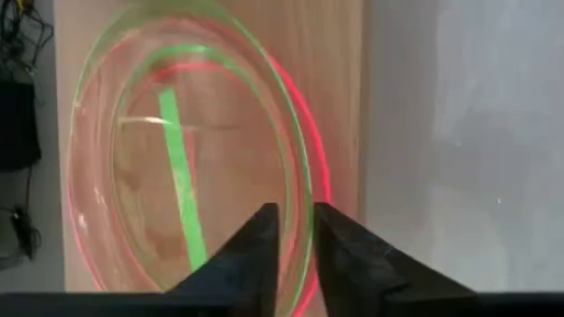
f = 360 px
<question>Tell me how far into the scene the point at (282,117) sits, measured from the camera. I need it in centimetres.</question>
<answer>13.0 centimetres.</answer>
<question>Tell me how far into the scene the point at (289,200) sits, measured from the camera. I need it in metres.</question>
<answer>0.132 metres.</answer>
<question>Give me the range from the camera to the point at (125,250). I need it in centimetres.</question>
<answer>17.2 centimetres.</answer>
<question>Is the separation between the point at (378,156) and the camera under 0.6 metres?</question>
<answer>Yes.</answer>
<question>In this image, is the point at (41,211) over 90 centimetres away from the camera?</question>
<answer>Yes.</answer>
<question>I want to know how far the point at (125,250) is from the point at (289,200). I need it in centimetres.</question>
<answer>9.4 centimetres.</answer>
